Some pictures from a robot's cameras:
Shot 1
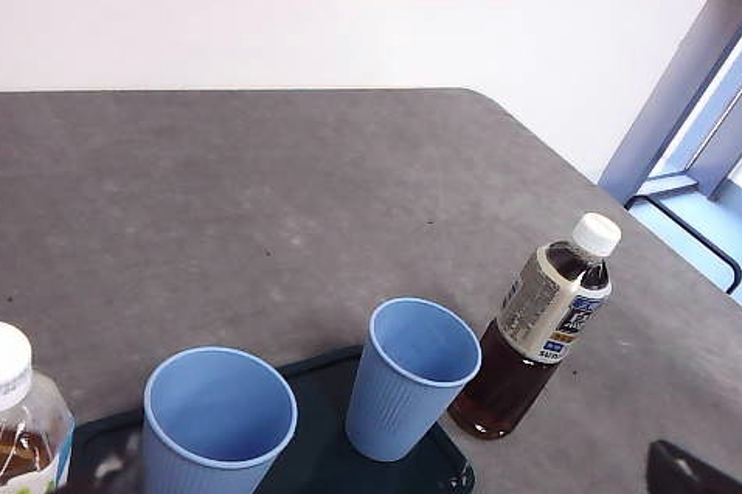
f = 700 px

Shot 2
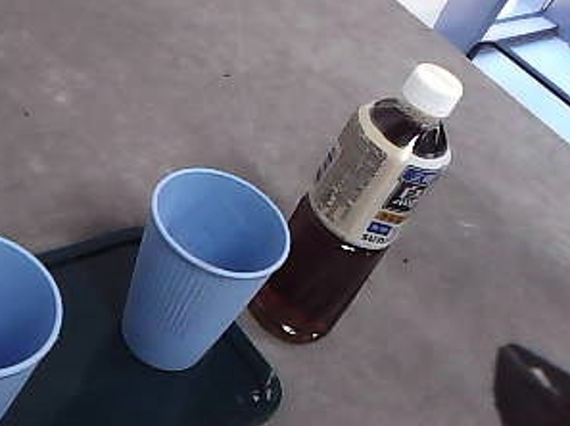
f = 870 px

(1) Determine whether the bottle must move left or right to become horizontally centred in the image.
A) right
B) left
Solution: B) left
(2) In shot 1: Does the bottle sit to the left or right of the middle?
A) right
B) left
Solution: A) right
